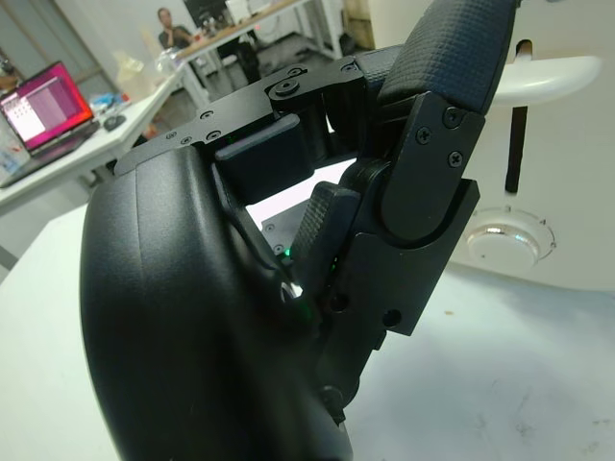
Q1. Between the lever at pixel <548, 72> and point <360, 443>, what's the distance (inches)? Don't guess: give "N/A" if it isn't shown.
A1. 6.7 inches

Q2. Which one is deeper in the image, the laptop or point <214, 17>? Don't guess: give "N/A" if it isn't shown.
A2. point <214, 17>

Q3. Does point <291, 23> appear deeper in the image than point <412, 281>? (yes/no)
A3. yes

